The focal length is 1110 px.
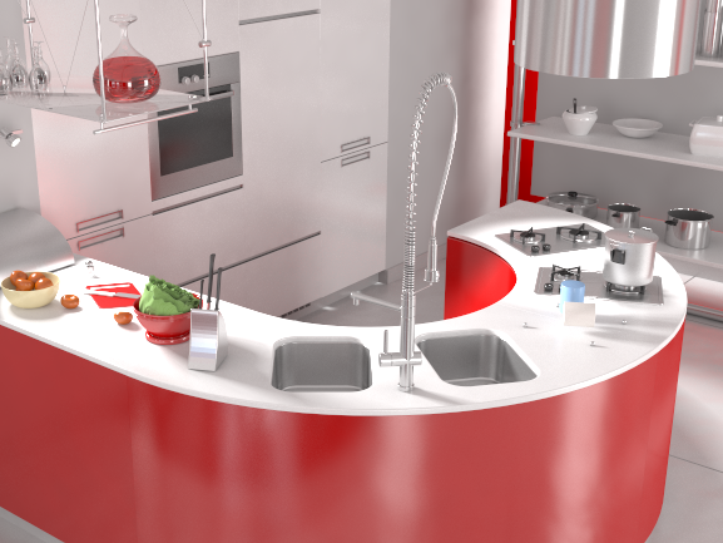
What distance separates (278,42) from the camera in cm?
542

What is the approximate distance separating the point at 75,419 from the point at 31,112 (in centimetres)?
137

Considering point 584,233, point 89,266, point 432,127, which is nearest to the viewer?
point 89,266

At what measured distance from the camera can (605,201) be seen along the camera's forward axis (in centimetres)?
672

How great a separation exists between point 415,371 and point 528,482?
18.7 inches

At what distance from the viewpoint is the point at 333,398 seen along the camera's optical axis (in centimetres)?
323

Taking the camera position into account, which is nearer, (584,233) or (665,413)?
(665,413)

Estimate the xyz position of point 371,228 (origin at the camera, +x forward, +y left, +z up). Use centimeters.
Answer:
(639, -6, 24)

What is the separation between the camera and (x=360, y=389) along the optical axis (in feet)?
12.1

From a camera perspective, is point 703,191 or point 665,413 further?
point 703,191

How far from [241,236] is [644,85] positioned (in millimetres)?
2532

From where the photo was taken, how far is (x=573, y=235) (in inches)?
182

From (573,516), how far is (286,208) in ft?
8.83

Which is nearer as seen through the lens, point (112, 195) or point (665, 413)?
point (665, 413)

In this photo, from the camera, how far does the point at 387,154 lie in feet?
20.9

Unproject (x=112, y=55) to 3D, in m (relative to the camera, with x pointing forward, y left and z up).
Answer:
(3.45, 0.78, 0.67)

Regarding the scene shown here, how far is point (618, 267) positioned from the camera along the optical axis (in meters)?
4.01

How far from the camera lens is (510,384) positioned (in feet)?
10.9

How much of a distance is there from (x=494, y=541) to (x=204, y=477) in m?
0.90

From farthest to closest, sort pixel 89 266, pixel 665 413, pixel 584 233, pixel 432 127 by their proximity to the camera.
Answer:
pixel 432 127 > pixel 584 233 > pixel 89 266 > pixel 665 413

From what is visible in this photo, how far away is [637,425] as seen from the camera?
3628 millimetres

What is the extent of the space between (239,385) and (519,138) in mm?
3708

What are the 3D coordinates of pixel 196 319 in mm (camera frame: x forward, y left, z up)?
(3395, 508, -146)
